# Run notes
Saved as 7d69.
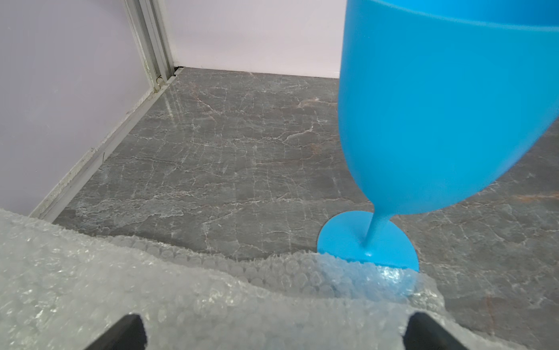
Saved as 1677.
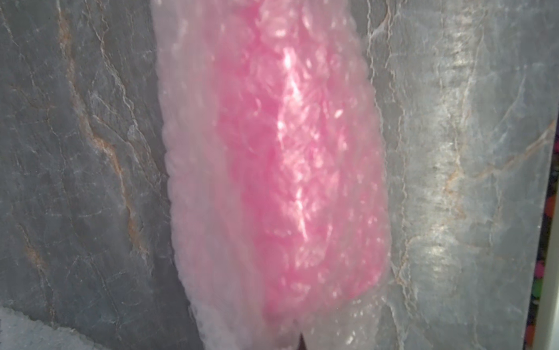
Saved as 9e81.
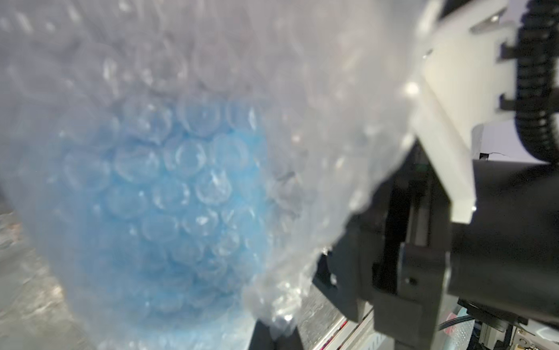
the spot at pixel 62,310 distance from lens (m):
0.13
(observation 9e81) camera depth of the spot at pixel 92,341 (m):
0.14
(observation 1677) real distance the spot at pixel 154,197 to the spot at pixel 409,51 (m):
0.18
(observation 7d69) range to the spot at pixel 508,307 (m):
0.19
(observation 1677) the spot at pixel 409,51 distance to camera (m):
0.14
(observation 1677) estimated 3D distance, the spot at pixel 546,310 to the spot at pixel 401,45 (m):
0.16
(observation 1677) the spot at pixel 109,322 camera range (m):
0.20
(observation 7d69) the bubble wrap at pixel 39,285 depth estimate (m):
0.17
